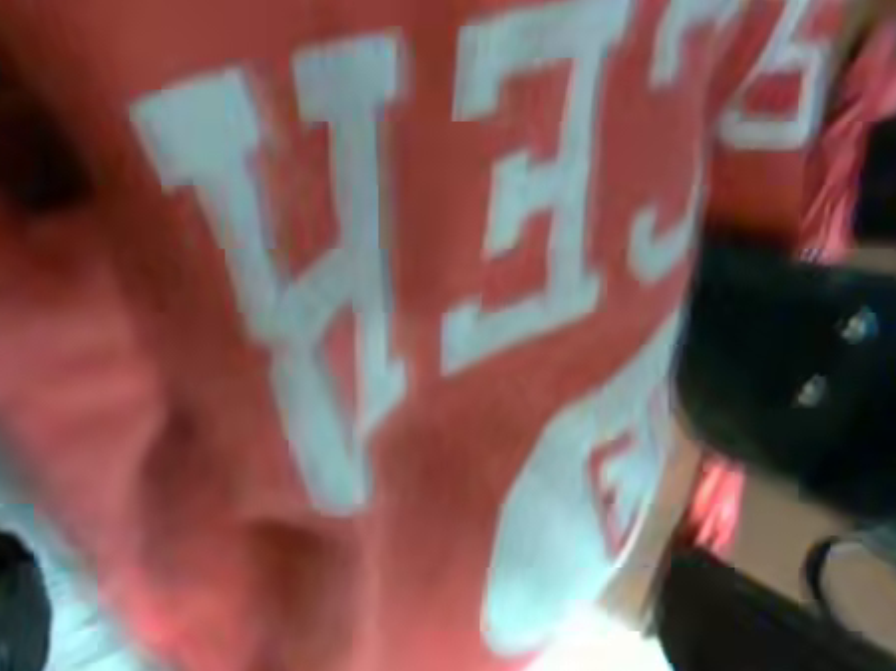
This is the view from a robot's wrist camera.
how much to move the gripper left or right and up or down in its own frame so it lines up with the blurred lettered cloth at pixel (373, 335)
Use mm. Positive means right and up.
(3, 36)
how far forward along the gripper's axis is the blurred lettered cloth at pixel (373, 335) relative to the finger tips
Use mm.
9
